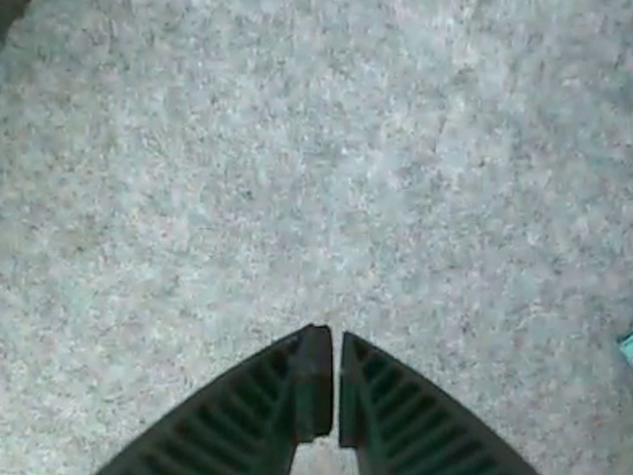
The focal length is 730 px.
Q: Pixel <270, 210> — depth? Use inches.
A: Maybe 9.5 inches.
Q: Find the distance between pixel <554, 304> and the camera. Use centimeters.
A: The camera is 24.3 centimeters from pixel <554, 304>.
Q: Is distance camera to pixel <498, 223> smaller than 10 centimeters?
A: nope
